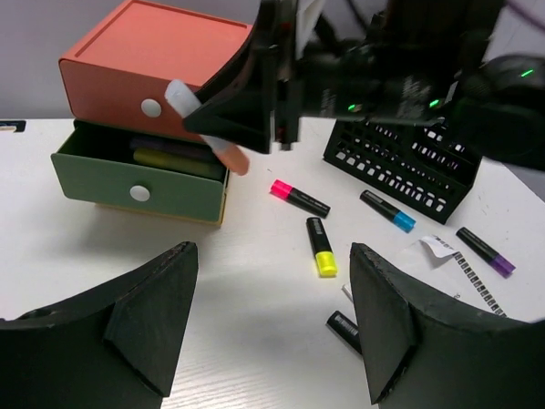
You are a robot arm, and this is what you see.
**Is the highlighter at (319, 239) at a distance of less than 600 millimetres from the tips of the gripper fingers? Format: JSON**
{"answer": true}

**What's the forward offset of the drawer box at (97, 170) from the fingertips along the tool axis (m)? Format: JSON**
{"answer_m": 0.194}

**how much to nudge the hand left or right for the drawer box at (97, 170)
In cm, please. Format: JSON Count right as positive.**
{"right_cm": -19.9}

